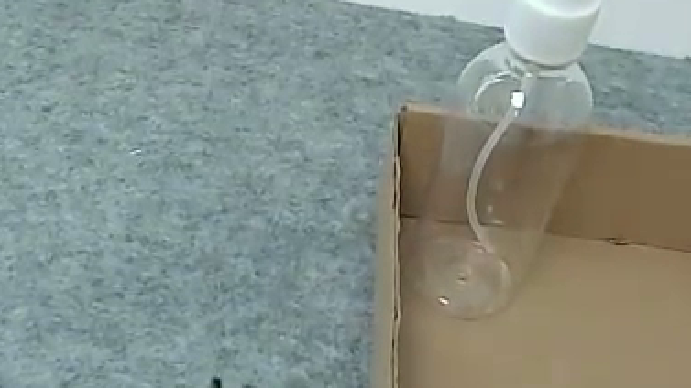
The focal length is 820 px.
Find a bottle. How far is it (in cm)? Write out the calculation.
Pixel: (506, 156)
Edge pixels: (459, 86), (585, 122)
Size in pixels = sqrt((585 - 459)^2 + (122 - 86)^2) = 131 px
True size ≈ 4.0 cm
Depth = focal length * true size / size in pixels = 820 * 4.0 / 131 = 25.0 cm
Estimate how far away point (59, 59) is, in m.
0.39
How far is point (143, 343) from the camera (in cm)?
28.7
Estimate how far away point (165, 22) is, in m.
0.42
